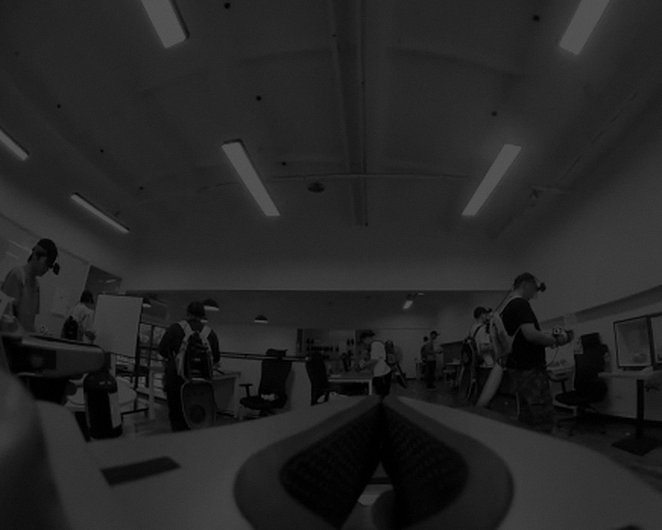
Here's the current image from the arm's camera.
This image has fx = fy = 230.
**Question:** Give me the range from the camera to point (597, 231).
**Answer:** 1.60 meters from the camera.

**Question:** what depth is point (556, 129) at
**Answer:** It's roughly 1.62 meters from the lens.

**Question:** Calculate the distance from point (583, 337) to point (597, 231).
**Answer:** Looks like 1.39 meters.

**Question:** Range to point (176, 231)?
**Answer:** Looks like 4.89 meters.

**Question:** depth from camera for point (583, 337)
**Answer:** Roughly 1.69 meters from the viewpoint.

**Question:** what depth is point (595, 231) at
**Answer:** About 1.62 meters.

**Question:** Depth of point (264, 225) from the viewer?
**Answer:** Its depth is about 4.50 meters.

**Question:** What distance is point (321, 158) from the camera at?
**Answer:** Close to 3.09 meters.

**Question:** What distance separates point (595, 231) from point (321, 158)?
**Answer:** It comes to 3.71 meters.

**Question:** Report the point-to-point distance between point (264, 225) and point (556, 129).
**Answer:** Around 4.76 meters, point to point.

